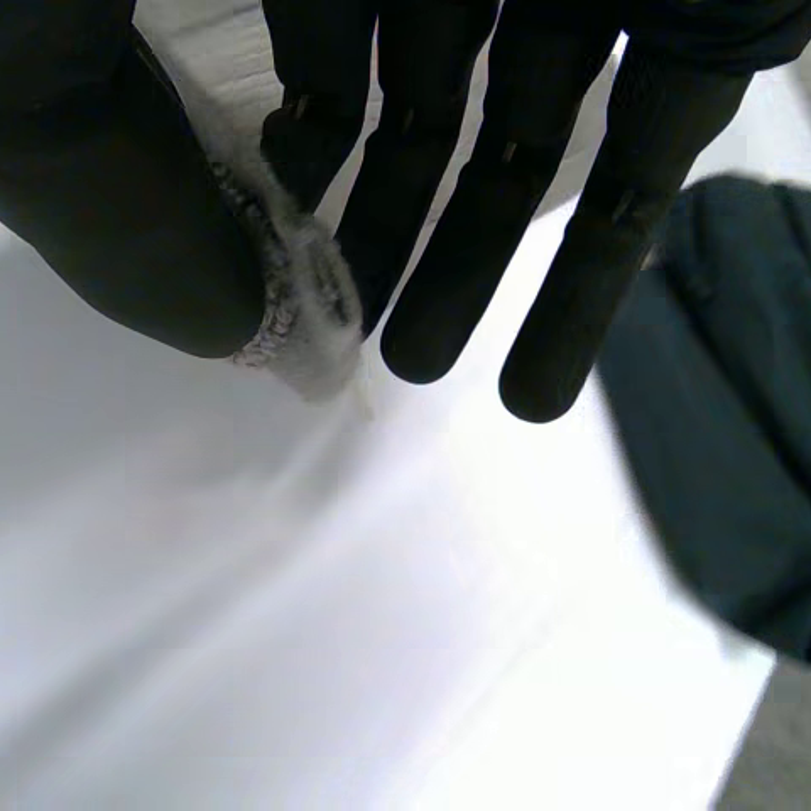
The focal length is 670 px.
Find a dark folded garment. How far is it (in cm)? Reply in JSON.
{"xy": [766, 475], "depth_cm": 29.4}
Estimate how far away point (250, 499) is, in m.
0.204
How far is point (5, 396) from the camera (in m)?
0.171
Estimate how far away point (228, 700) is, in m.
0.190
